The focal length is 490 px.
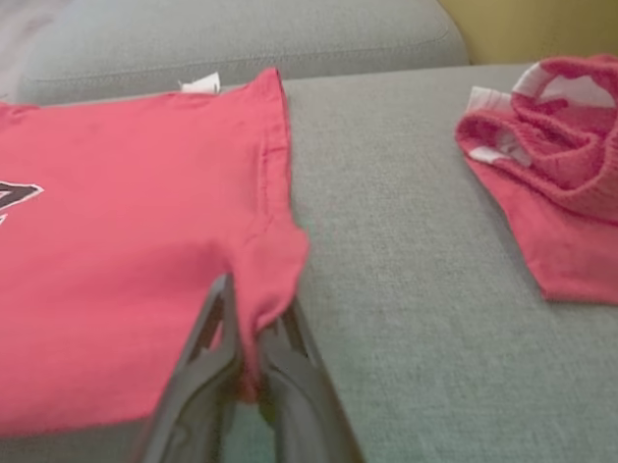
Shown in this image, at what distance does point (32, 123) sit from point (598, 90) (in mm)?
365

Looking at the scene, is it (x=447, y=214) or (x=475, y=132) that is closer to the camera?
(x=447, y=214)

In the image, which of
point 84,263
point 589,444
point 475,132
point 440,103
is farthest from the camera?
point 440,103

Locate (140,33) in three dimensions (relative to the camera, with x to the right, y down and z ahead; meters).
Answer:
(-0.198, -0.235, 0.557)

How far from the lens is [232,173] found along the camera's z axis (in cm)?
25.7

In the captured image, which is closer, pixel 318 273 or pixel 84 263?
pixel 84 263

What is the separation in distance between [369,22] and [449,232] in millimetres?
402

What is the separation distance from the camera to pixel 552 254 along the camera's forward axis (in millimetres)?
214

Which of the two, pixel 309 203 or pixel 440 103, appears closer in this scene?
pixel 309 203

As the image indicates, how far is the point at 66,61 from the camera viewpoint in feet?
1.756

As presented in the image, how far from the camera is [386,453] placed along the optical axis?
163 millimetres

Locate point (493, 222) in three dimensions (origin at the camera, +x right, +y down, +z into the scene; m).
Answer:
(0.088, -0.004, 0.247)

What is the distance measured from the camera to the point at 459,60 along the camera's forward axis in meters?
0.581

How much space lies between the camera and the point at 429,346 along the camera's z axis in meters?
0.193

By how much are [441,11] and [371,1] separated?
0.085m

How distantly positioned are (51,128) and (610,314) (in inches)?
13.30

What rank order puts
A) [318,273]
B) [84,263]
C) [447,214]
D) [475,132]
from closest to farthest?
[84,263] < [318,273] < [447,214] < [475,132]

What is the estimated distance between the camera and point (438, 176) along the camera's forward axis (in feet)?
0.906

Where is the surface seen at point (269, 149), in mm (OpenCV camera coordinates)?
(-23, -47, 280)

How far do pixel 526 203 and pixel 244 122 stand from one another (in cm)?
17.2

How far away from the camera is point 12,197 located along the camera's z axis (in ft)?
0.804

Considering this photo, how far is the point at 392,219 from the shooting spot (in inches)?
9.73

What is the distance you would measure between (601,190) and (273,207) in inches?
5.26
